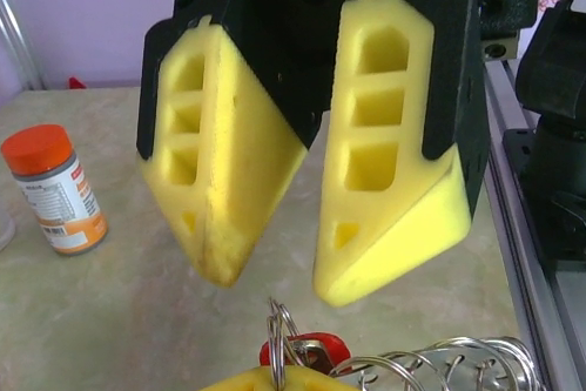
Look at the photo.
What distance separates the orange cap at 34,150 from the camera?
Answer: 36.0 cm
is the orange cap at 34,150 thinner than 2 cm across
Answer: no
